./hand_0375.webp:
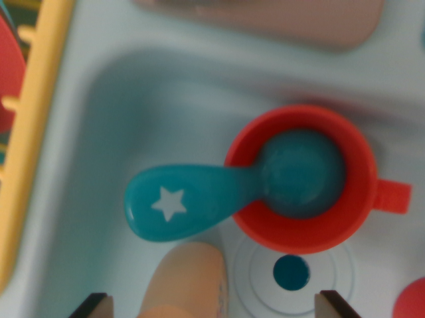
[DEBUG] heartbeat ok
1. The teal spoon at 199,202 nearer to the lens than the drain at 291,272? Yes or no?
Yes
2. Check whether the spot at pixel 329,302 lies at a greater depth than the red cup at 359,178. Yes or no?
No
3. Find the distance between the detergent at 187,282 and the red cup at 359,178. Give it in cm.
7.9 centimeters
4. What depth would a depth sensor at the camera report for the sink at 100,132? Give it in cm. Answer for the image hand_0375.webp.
Roughly 16.3 centimeters.
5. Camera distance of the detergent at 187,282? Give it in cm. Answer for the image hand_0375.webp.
Roughly 15.1 centimeters.
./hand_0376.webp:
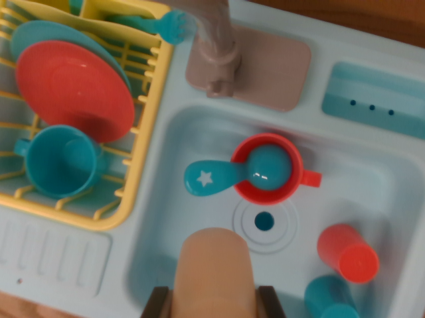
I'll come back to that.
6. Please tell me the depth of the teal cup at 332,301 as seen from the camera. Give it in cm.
It's about 32.5 centimeters away.
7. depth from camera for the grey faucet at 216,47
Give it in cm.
23.1 centimeters or so.
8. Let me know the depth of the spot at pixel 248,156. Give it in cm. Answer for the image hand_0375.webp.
I'd estimate 17.3 centimeters.
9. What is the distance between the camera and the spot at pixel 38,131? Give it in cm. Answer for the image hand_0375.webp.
The spot at pixel 38,131 sits about 13.9 centimeters away.
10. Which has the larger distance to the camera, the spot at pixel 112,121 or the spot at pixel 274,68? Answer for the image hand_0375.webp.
I think the spot at pixel 112,121.
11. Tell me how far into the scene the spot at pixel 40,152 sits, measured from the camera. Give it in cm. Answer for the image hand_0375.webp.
Looks like 14.1 centimeters.
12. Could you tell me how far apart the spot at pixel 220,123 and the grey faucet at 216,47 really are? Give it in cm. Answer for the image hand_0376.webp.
Close to 13.8 centimeters.
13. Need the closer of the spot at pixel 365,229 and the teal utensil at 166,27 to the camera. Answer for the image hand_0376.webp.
The teal utensil at 166,27 is closer to the camera.
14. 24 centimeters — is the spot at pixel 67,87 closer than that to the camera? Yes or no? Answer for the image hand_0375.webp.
Yes
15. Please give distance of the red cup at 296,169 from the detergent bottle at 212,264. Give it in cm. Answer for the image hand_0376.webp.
Close to 20.1 centimeters.
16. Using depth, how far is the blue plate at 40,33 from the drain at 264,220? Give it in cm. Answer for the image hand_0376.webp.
Looks like 23.9 centimeters.
